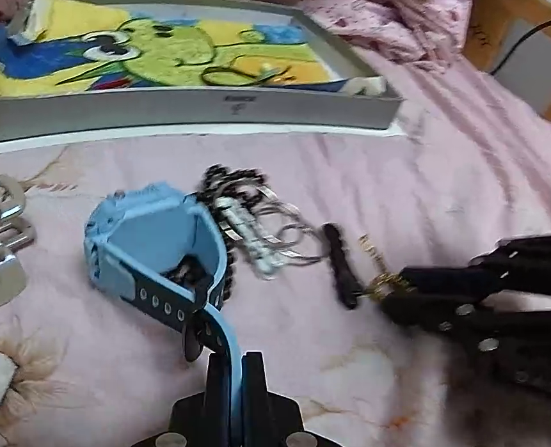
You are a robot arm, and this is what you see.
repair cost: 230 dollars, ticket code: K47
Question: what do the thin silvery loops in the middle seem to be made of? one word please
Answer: metal

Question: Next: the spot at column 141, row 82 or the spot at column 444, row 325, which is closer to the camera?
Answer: the spot at column 444, row 325

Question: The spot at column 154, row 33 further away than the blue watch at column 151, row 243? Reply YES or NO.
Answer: YES

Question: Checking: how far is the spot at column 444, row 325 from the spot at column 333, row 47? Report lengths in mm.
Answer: roughly 364 mm

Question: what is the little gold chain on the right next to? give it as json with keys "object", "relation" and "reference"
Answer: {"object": "gold chain", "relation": "next to", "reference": "black gripper on the right"}

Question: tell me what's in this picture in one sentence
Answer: a black gripper is at a light blue watch on a pinkish cloth, with some jewelry, a cartoon-print tray and another black gripper around it.

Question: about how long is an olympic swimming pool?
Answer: 50 metres

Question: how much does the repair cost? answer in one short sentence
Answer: the repair costs 230 dollars.

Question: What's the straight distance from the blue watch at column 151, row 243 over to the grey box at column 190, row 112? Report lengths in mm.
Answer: roughly 144 mm

